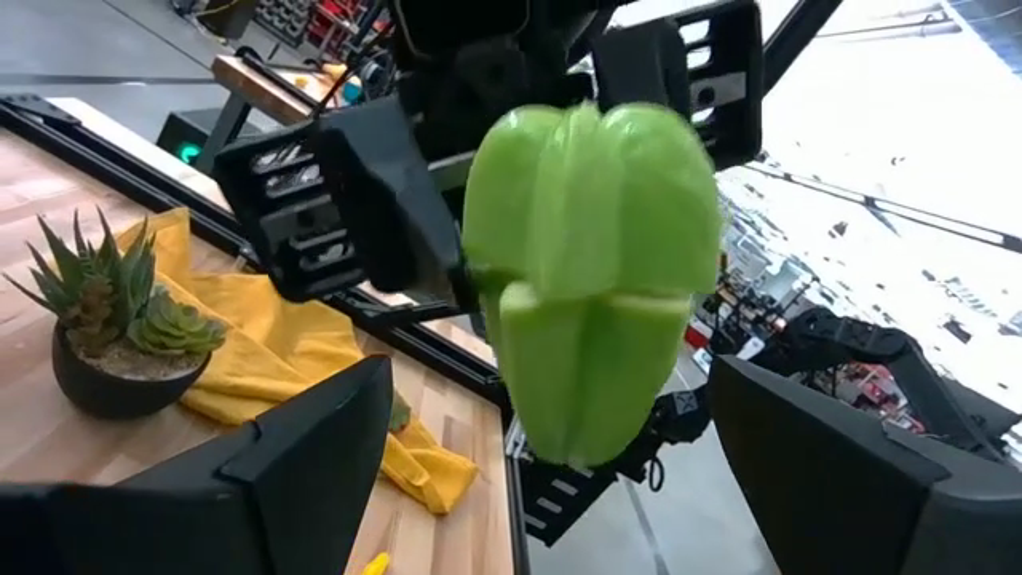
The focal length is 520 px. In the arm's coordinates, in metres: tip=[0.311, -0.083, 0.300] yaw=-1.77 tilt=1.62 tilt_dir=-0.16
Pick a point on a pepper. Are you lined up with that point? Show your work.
Pepper: at (594, 272)
Where the gripper would land if it went straight down: below the picture
Offset right in the picture ≈ -0.013 m
Offset up in the picture ≈ -0.016 m, ignoring height (the point only appears above the landing spot because of the viewpoint)
Picture right, in the arm's axes = (cos(yaw), sin(yaw)) = (cos(-1.77), sin(-1.77)) = (-0.198, -0.980)
Picture up, in the arm's axes = (-sin(yaw), cos(yaw)) = (0.980, -0.198)
Move = offset right × picture right + offset up × picture up = -0.013 × (-0.198, -0.980) + (-0.016) × (0.980, -0.198) = (-0.013, 0.016) m
Target = tip + move = (0.311, -0.083) + (-0.013, 0.016) = (0.298, -0.067) m
Distance to move = √((-0.013)² + 0.016²) = 0.021 m
Lined up (within 0.02 m)? 0.021 ≥ 0.02, so no
